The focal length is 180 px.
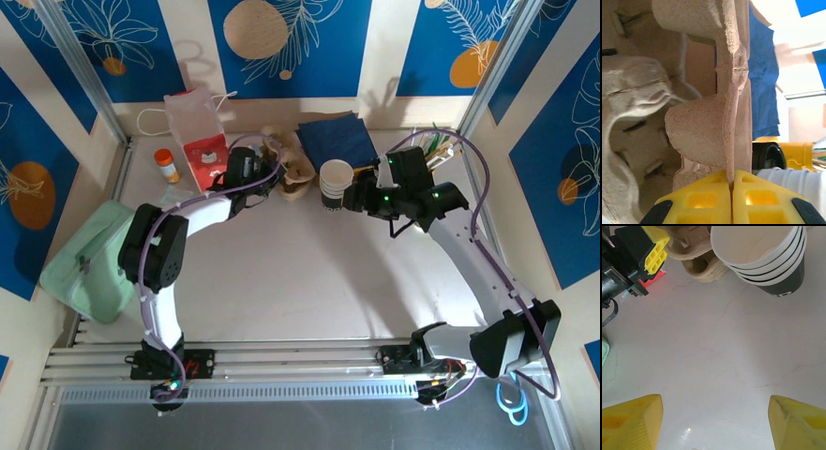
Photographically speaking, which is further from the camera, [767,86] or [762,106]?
[767,86]

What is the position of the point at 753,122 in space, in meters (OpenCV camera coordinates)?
(0.061, 0.016, 0.275)

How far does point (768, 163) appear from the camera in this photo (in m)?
0.33

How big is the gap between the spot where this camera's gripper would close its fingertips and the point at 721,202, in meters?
0.03

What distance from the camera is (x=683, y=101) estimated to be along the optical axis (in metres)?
0.15

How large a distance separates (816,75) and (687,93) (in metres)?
0.53

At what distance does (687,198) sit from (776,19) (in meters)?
0.39

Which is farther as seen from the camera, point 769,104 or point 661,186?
point 769,104

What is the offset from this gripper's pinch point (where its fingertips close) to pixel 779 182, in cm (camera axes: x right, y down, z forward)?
(5.6, 3.5, 8.5)

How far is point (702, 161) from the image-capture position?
4.03 inches

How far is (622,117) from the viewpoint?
0.421 feet

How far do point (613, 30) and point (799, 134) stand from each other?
679 mm

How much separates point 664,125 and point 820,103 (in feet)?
2.16

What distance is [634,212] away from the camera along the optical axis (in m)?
0.12

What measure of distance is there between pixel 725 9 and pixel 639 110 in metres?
0.09

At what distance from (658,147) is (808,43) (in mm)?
418

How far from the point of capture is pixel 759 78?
0.31 m

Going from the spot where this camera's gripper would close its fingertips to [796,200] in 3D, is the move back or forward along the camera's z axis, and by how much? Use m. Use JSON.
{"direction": "back", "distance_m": 0.033}

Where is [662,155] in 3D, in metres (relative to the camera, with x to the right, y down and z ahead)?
(-0.048, 0.041, 0.176)

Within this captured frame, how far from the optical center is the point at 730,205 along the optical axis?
0.200 ft

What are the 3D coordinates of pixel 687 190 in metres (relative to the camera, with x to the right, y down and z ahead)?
(-0.010, 0.030, 0.072)

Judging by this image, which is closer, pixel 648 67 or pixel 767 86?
pixel 648 67

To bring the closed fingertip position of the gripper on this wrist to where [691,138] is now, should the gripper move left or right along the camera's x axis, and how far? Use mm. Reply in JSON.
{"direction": "left", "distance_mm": 21}

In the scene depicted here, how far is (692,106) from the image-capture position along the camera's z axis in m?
0.10

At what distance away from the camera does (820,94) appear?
25.41 inches

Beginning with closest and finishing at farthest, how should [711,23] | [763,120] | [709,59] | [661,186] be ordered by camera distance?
[711,23], [661,186], [709,59], [763,120]

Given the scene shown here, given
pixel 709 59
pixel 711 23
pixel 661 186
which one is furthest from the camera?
pixel 709 59
